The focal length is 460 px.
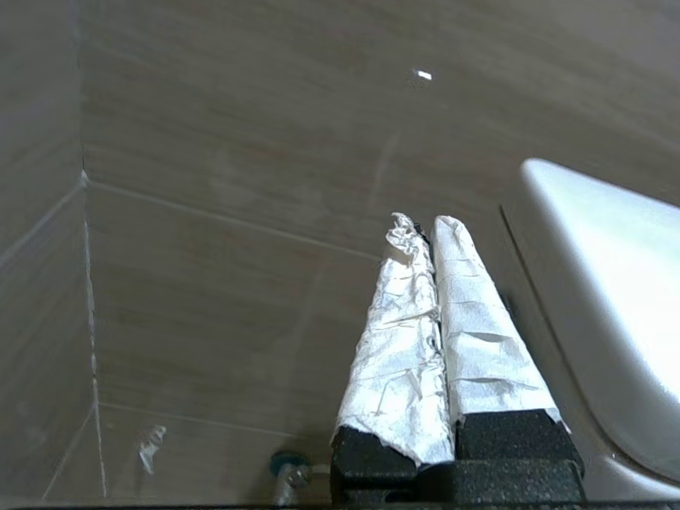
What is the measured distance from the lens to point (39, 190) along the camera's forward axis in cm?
32.2

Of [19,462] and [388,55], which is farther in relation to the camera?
[19,462]

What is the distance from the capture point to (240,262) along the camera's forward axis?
407mm

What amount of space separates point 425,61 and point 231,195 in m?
0.174

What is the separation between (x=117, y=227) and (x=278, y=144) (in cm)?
15.4

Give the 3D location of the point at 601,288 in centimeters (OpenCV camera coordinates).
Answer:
(9.5, 1.2, 15.8)

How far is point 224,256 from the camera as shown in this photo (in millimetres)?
403

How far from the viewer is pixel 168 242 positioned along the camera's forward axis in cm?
39.4

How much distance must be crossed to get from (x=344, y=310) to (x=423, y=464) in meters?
0.370

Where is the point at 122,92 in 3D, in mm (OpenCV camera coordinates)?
(-142, -107, 317)

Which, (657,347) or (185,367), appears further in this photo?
(185,367)

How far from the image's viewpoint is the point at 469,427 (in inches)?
2.80

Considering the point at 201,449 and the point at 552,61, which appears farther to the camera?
the point at 201,449

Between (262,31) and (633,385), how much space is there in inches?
10.85

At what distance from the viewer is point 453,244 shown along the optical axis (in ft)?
0.355

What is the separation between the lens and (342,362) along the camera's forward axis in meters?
0.486

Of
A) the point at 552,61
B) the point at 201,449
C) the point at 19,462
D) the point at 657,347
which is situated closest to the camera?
the point at 657,347

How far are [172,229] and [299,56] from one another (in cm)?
17.6

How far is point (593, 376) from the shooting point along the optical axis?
14.4 cm

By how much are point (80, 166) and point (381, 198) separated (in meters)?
0.223

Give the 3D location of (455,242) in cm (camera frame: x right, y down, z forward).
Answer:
(2.8, -0.3, 10.9)

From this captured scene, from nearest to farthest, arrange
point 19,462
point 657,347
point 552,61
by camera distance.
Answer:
point 657,347 → point 552,61 → point 19,462

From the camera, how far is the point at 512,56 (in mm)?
291
